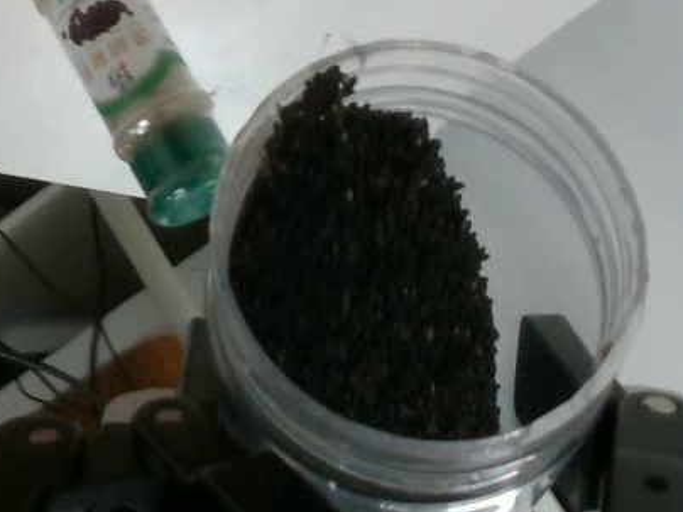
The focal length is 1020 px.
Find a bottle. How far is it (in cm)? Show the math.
Location: (152, 105)
Endpoints: (93, 100), (178, 54)
Apparent size = sqrt((178 - 93)^2 + (100 - 54)^2) = 97 px
Real size ≈ 3.3 cm
Depth = focal length * real size / apparent size = 1020 * 3.3 / 97 = 34.7 cm
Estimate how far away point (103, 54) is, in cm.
34.9
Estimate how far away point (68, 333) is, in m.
1.791
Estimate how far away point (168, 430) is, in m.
0.139
